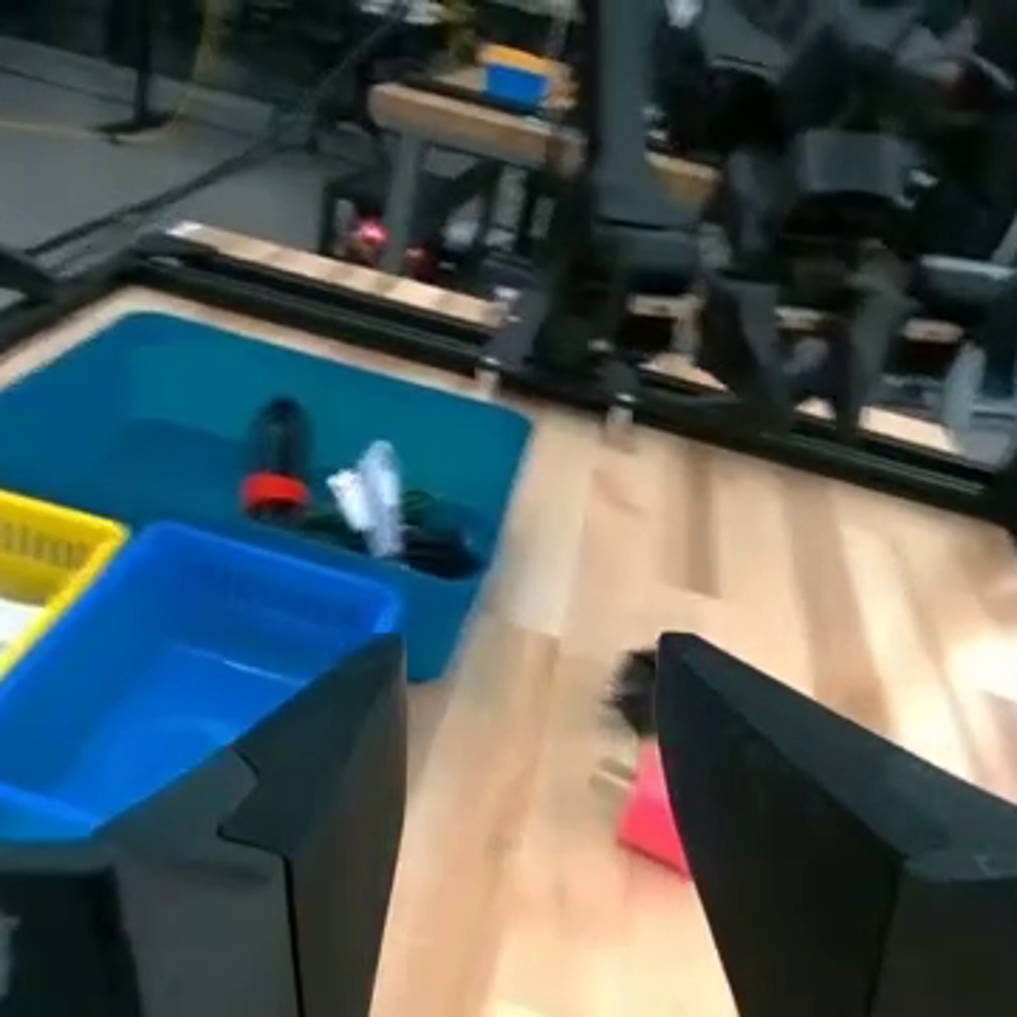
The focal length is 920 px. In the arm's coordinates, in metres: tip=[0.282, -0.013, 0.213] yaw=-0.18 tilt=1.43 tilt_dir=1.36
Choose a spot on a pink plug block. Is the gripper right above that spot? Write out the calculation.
Pink plug block: pixel (651, 831)
Where the gripper would land: below the image
Offset right in the image ≈ 0.112 m
Offset up in the image ≈ 0.172 m
Image right, in the arm's axes = (cos(yaw), sin(yaw)) = (cos(-0.18), sin(-0.18)) = (0.984, -0.179)
Image up, in the arm's axes = (-sin(yaw), cos(yaw)) = (0.179, 0.984)
Move = offset right × image right + offset up × image up = 0.112 × (0.984, -0.179) + 0.172 × (0.179, 0.984) = (0.141, 0.149) m
Goal = tip + move = (0.282, -0.013) + (0.141, 0.149) = (0.423, 0.136) m
Distance to move = √(0.141² + 0.149²) = 0.205 m
Lined up (within 0.02 m)? 0.205 ≥ 0.02, so no
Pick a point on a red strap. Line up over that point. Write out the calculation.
Red strap: pixel (272, 490)
Where the gripper would land: below the image
Offset right in the image ≈ -0.072 m
Offset up in the image ≈ 0.326 m
Image right, in the arm's axes = (cos(yaw), sin(yaw)) = (cos(-0.18), sin(-0.18)) = (0.984, -0.179)
Image up, in the arm's axes = (-sin(yaw), cos(yaw)) = (0.179, 0.984)
Move = offset right × image right + offset up × image up = -0.072 × (0.984, -0.179) + 0.326 × (0.179, 0.984) = (-0.012, 0.334) m
Goal = tip + move = (0.282, -0.013) + (-0.012, 0.334) = (0.270, 0.321) m
Distance to move = √((-0.012)² + 0.334²) = 0.334 m
Lined up to begin with (within 0.02 m)? 0.334 ≥ 0.02, so no
